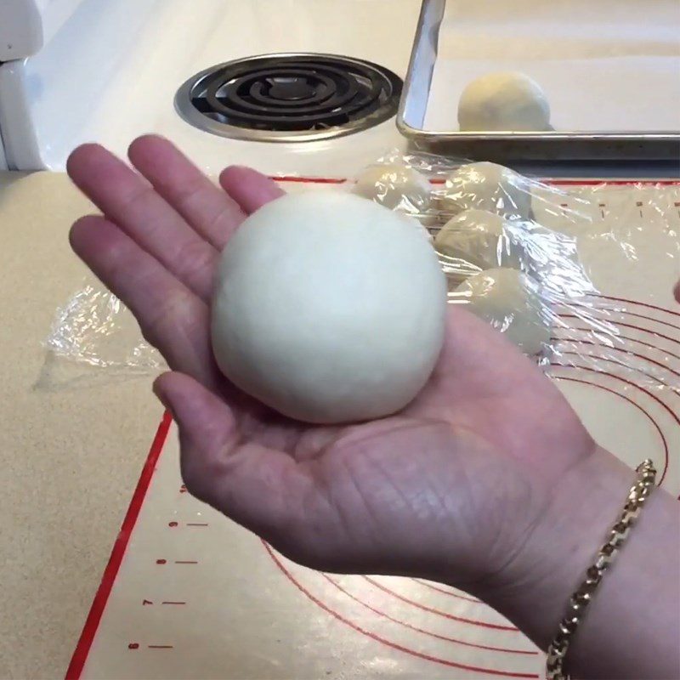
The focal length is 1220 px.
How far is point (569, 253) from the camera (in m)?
0.95
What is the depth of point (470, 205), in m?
0.95
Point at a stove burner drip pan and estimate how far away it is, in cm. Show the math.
Location: (289, 98)
Opposite edges: (175, 103), (399, 93)
Span in pixels = √((399 − 175)² + (103 − 93)²) = 224 px
True span ≈ 21.3 cm
Distance = focal length × true span / span in pixels = 1220 × 21.3 / 224 = 116.0 cm
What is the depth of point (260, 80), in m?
1.18
